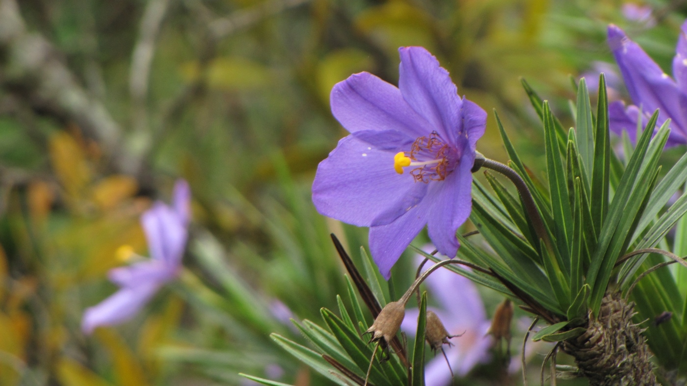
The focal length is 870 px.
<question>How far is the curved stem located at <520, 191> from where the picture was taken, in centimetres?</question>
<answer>25.1</answer>
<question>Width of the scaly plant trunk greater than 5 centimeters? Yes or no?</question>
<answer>No</answer>
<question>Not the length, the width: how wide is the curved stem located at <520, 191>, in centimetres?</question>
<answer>0.3</answer>
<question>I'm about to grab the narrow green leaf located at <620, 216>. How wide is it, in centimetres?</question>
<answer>0.7</answer>
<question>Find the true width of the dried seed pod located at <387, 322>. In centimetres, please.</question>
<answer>0.7</answer>
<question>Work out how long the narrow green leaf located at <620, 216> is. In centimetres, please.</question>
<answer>6.2</answer>
